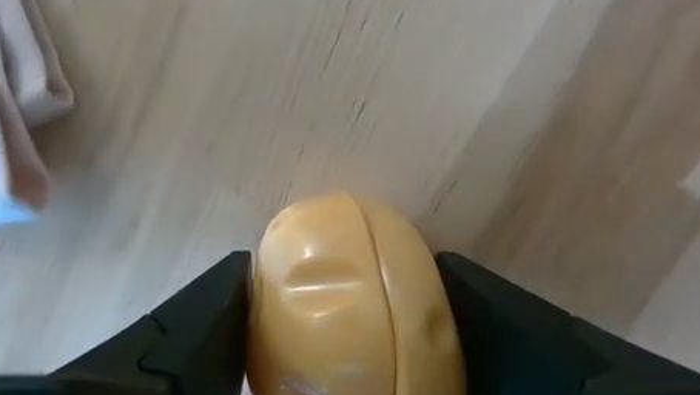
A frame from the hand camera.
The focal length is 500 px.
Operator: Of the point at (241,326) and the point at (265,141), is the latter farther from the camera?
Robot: Yes.
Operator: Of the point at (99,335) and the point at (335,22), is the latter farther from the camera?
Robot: No.
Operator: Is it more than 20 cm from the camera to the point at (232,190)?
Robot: No.
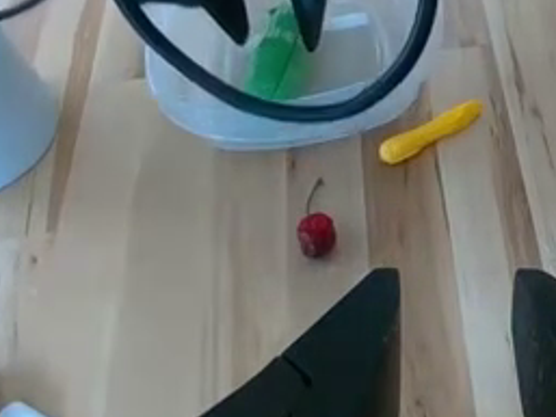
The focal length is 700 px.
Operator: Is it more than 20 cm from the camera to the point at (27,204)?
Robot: Yes.
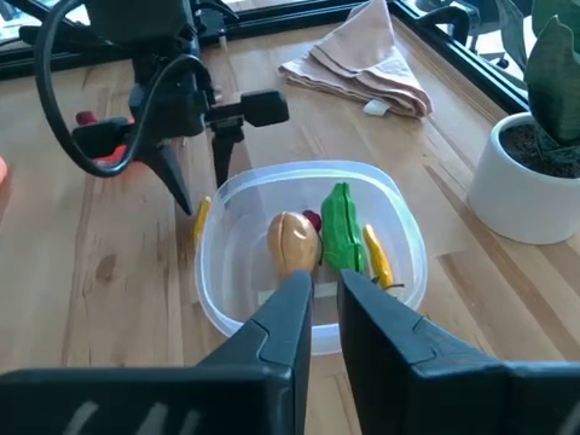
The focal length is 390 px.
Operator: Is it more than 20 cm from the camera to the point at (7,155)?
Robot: Yes.
